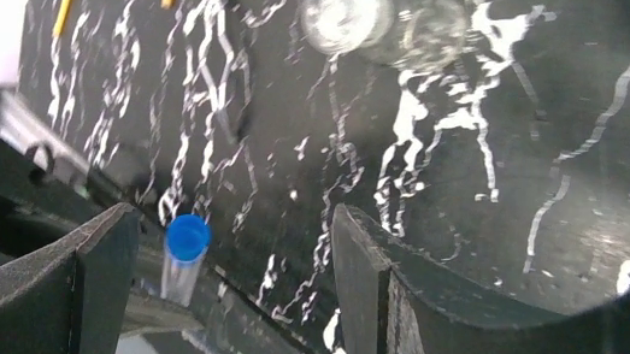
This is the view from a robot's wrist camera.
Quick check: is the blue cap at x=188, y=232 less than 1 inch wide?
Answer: Yes.
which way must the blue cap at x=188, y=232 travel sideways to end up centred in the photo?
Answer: Right.
